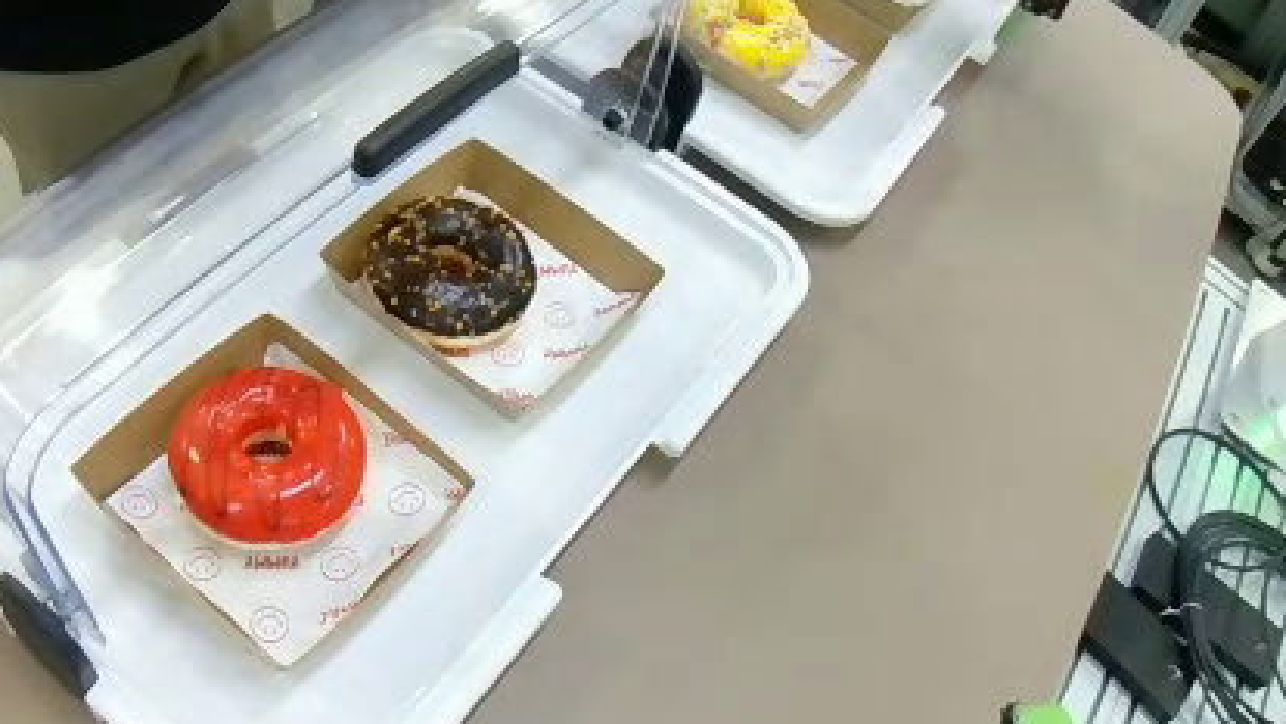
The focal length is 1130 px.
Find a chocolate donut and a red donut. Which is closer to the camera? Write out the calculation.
Chocolate donut: pixel (448, 265), depth ≈ 59.4 cm
Red donut: pixel (268, 452), depth ≈ 51.2 cm
Compare the depths: 51.2 < 59.4
Closer to the camera: red donut
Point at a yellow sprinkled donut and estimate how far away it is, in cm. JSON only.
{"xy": [747, 23], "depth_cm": 77.0}
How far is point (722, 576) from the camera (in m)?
0.567
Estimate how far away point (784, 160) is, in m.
0.724
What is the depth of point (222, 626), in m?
0.482
